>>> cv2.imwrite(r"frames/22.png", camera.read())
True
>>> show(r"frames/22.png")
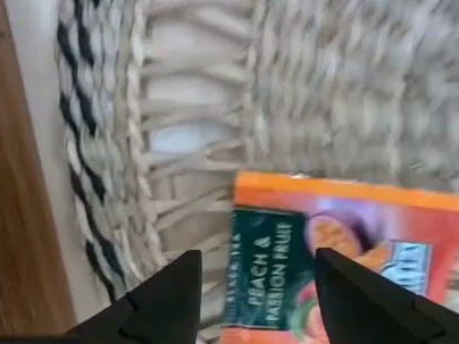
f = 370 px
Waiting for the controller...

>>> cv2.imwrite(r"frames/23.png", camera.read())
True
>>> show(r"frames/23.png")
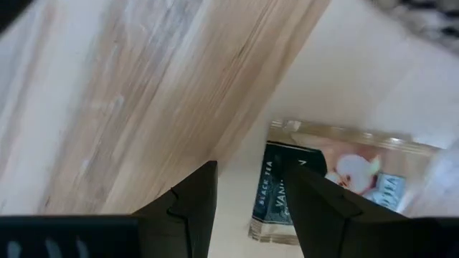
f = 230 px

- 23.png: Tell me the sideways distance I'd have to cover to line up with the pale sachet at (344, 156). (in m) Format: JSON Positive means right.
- {"right_m": 0.048}
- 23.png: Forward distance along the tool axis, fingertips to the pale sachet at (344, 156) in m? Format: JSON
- {"value_m": 0.010}
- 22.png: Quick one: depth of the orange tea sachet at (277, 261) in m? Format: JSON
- {"value_m": 0.124}
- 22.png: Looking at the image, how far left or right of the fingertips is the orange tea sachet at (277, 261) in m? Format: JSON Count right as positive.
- {"right_m": 0.007}
